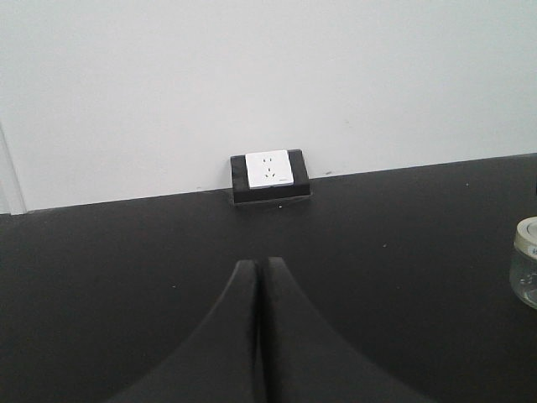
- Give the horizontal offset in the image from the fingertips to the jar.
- Right by 26.9 centimeters
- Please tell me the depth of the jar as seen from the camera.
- Around 42.4 centimeters
